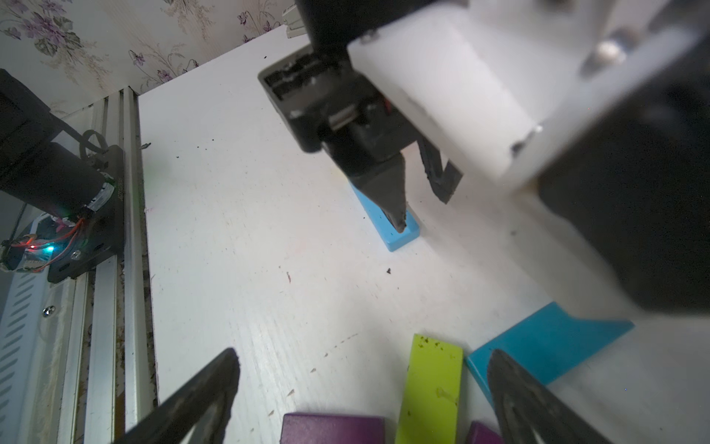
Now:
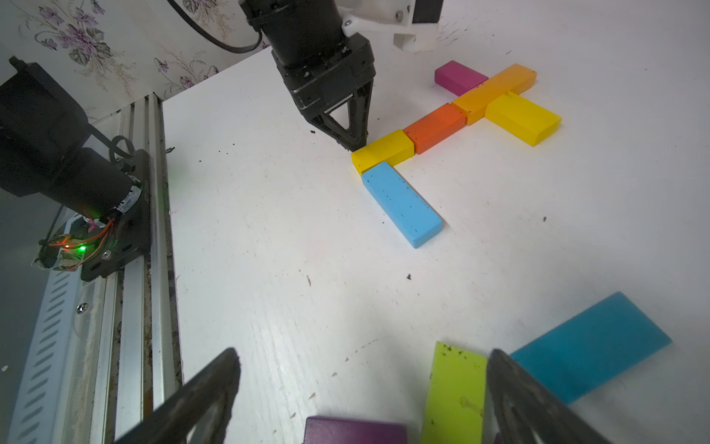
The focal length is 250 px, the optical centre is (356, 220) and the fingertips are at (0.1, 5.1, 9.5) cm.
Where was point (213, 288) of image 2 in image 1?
[190, 287]
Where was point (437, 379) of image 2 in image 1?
[414, 371]
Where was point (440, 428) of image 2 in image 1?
[417, 419]
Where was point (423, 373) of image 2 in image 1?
[402, 366]
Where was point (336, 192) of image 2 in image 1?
[317, 187]
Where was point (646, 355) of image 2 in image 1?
[612, 339]
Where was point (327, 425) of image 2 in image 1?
[304, 421]
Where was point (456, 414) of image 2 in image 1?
[432, 404]
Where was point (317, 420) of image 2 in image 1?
[295, 416]
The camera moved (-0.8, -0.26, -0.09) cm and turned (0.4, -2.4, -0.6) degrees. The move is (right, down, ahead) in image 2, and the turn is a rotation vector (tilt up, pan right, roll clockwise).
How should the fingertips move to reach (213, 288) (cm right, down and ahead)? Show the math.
In image 1: (190, 287)
Lens distortion: small
With the camera's turn undone = (190, 287) rotated by (-0.4, 2.4, 0.6) degrees = (204, 285)
Disparity in x = 204 - 213 = -9 px, too small to triangulate
Depth by eye ≈ 23.0 cm
Right of the camera ≈ -13.2 cm
Down from the camera ≈ 5.9 cm
From the fingertips = (right, down, depth) - fingertips = (-13.2, 5.9, 23.0) - (0.1, 5.1, 9.5) = (-13.3, 0.8, 13.5) cm
Between the fingers? no
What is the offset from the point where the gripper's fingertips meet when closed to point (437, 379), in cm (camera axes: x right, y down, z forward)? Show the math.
In image 1: (414, 371)
Lens distortion: small
With the camera's turn undone = (414, 371) rotated by (-0.4, 2.4, 0.6) degrees = (424, 376)
Disparity in x = 424 - 437 = -13 px
Pixels from centre = 424 - 356 = 68 px
Depth = (focal length × move right - pixels from centre × move ahead) / disparity = (250 × (-0.8) - 68 × (-0.09)) / (-13) = (-200 - (-6.12)) / (-13) = -193.88 / (-13) = 14.9 cm
Right of the camera ≈ 4.8 cm
Down from the camera ≈ 8.9 cm
From the fingertips = (right, down, depth) - fingertips = (4.8, 8.9, 14.9) - (0.1, 5.1, 9.5) = (4.7, 3.8, 5.4) cm
Between the fingers? no
